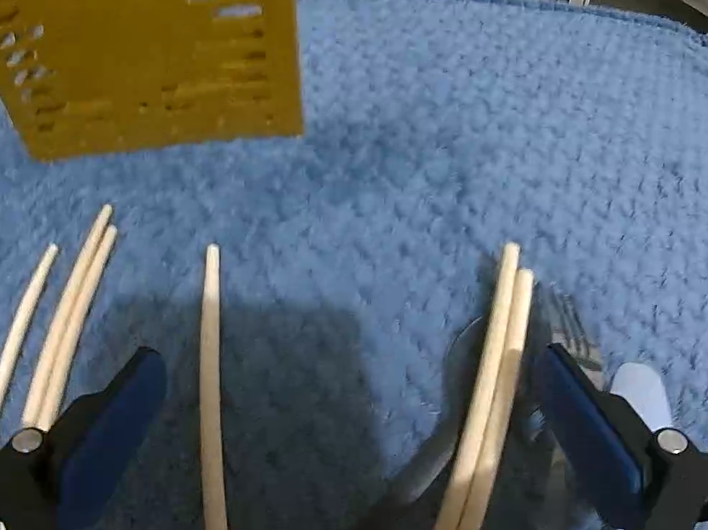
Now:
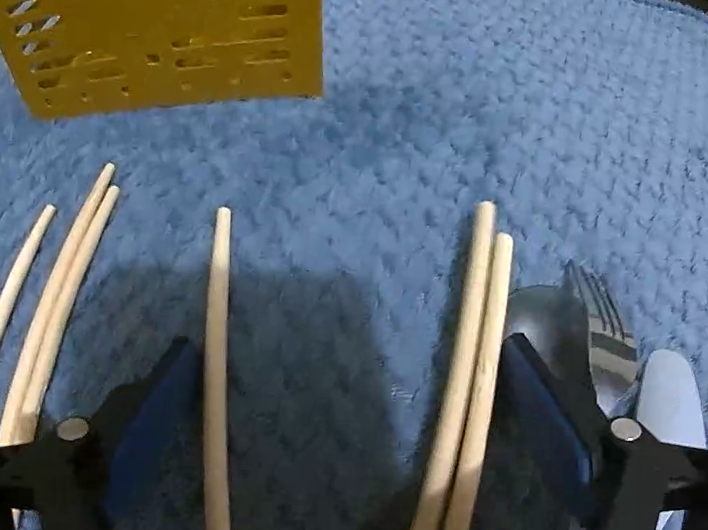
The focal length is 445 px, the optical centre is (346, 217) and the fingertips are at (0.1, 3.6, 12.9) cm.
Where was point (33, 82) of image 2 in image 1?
[31, 126]
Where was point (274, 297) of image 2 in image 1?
[260, 326]
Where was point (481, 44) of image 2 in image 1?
[455, 74]
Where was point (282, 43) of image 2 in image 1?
[263, 87]
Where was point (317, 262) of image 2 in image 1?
[299, 293]
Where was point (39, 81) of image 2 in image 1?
[37, 125]
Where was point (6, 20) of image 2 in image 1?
[3, 69]
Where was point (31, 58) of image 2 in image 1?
[28, 104]
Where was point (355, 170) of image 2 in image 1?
[333, 206]
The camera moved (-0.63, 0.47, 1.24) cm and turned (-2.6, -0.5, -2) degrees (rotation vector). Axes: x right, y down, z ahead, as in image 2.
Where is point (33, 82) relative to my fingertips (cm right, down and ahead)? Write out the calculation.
In image 1: (31, 126)
Lens distortion: too large to triangulate
Depth by eye ≈ 16.4 cm
Right of the camera ≈ -14.7 cm
Down from the camera ≈ -6.4 cm
From the fingertips = (right, down, depth) - fingertips = (-14.7, -6.4, 16.4) - (0.1, 3.6, 12.9) = (-14.8, -10.0, 3.5) cm
Would the fingertips close on that exact spot? no
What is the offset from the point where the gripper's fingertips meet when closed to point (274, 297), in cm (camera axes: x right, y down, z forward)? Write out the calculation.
In image 1: (260, 326)
Lens distortion: too large to triangulate
Depth by eye ≈ 13.1 cm
Right of the camera = (x - centre x) · depth / focal length = (274 - 346) · 13.1 / 445 = -2.1 cm
Down from the camera = (y - centre y) · depth / focal length = (297 - 217) · 13.1 / 445 = 2.4 cm
From the fingertips = (right, down, depth) - fingertips = (-2.1, 2.4, 13.1) - (0.1, 3.6, 12.9) = (-2.2, -1.2, 0.2) cm
Would the fingertips close on that exact spot? maybe
